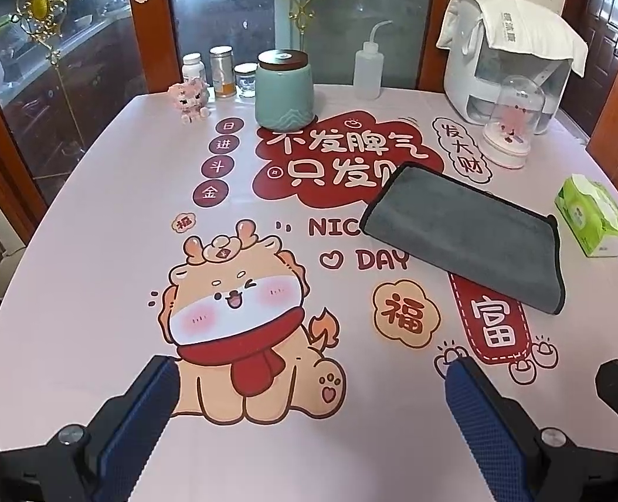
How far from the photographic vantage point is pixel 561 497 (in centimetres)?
4.7

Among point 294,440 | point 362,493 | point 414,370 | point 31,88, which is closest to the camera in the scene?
point 362,493

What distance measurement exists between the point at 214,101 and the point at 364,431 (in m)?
0.707

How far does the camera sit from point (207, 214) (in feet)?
1.647

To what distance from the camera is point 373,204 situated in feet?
1.528

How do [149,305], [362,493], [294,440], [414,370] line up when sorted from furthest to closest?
[149,305] → [414,370] → [294,440] → [362,493]

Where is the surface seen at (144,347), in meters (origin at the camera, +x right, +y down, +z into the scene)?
(-0.185, 0.107, 0.367)

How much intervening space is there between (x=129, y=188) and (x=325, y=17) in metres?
0.575

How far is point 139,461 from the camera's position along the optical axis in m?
0.075

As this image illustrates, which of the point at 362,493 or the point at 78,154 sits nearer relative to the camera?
the point at 362,493

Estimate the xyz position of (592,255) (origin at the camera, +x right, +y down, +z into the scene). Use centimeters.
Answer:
(46.3, 0.3, 45.6)

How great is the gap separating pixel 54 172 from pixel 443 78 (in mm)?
1272

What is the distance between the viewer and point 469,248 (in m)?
0.449

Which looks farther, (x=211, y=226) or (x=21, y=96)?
(x=21, y=96)

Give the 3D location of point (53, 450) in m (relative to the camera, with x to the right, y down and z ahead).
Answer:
(-0.060, 0.046, 0.059)

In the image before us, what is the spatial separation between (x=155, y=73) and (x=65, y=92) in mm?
352

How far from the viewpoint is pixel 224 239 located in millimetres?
471

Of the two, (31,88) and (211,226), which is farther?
(31,88)

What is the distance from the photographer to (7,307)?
0.387 m

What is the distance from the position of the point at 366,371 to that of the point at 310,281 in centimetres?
12.8

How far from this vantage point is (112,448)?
0.065 metres

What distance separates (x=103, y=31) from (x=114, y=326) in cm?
81.4

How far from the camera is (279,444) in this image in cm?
30.7
